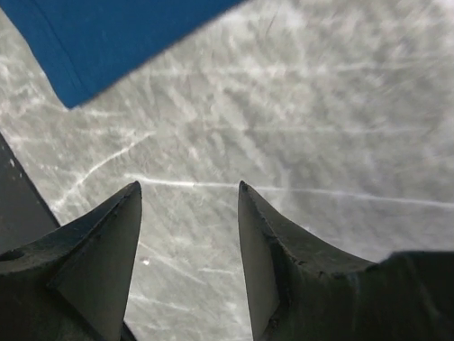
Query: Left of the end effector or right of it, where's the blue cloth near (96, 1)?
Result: left
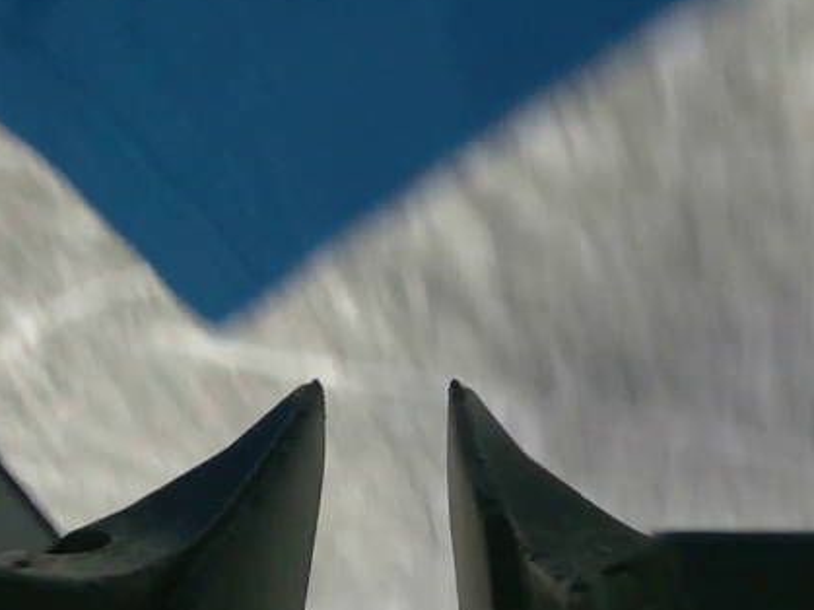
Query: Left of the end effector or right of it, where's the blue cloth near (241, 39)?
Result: left
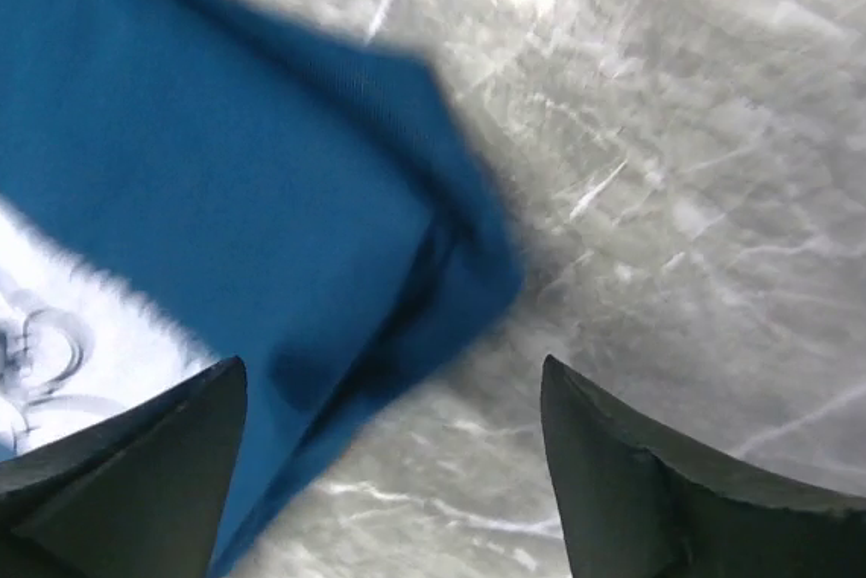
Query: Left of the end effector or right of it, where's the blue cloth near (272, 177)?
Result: left
